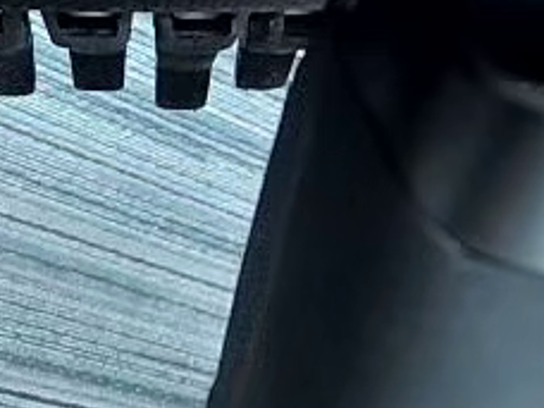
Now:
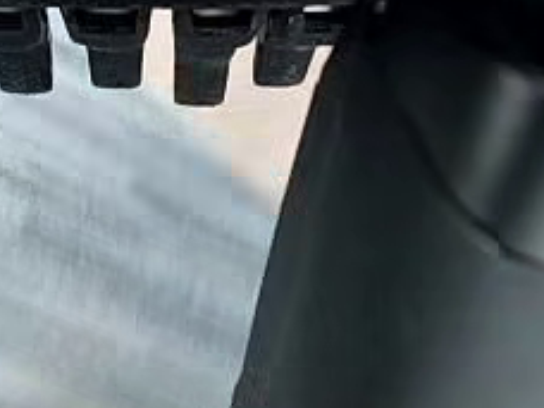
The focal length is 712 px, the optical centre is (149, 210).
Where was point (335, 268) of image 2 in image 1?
on the gripper
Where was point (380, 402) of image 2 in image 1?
on the gripper
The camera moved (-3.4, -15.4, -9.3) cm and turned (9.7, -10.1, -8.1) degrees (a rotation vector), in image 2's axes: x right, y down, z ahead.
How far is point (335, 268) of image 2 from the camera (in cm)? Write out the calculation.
In image 1: it moves with the camera, so can't triangulate
Depth ~ 5.7 cm
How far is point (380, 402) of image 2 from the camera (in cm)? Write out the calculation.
In image 1: it moves with the camera, so can't triangulate
Depth ~ 5.5 cm
